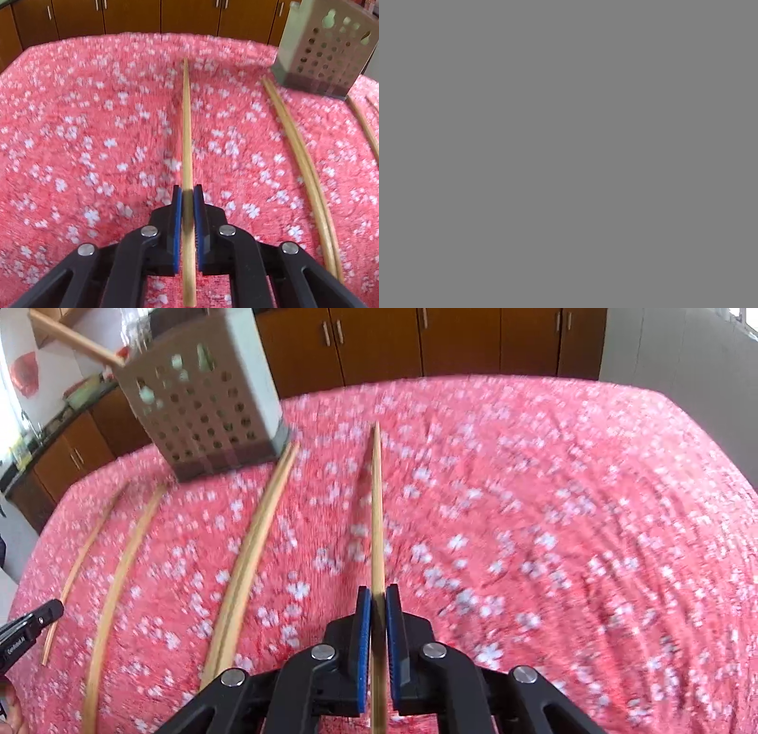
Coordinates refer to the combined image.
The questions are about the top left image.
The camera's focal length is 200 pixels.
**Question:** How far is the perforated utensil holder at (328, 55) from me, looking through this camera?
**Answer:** 0.186 meters

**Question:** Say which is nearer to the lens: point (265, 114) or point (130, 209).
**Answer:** point (130, 209)

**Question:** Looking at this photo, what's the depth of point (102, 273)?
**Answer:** 0.063 meters

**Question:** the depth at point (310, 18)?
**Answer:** 0.153 meters

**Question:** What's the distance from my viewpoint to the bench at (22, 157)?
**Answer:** 0.143 meters

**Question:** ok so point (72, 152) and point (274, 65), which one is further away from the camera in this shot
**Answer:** point (274, 65)

